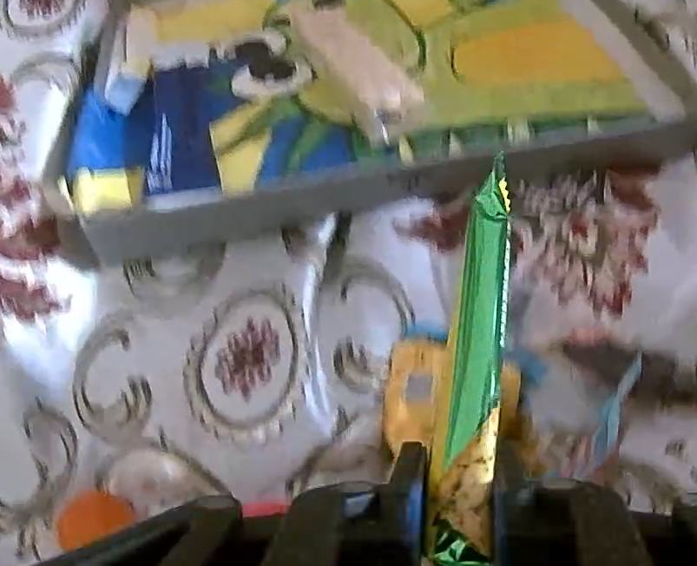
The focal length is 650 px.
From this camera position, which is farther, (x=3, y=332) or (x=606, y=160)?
(x=606, y=160)

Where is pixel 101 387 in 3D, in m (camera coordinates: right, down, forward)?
(-0.125, 0.050, 0.303)

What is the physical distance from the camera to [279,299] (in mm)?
311

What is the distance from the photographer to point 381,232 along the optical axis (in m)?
0.332

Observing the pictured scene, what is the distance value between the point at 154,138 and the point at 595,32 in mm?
316

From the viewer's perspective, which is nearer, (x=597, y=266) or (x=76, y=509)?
(x=76, y=509)

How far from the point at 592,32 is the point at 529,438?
1.016 feet

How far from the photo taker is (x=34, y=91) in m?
0.352

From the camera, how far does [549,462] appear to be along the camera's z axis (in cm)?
28.2

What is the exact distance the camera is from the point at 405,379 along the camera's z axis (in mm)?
290

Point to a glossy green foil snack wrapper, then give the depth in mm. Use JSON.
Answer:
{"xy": [474, 333], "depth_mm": 136}

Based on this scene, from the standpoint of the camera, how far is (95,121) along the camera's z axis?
1.156 feet

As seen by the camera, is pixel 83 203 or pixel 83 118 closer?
pixel 83 203

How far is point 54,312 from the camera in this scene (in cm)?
31.5

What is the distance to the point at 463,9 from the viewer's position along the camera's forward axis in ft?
1.501

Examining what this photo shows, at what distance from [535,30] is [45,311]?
0.381 metres

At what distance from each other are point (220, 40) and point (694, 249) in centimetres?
35.2

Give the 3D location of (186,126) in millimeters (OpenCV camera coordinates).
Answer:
(-100, -94, 374)
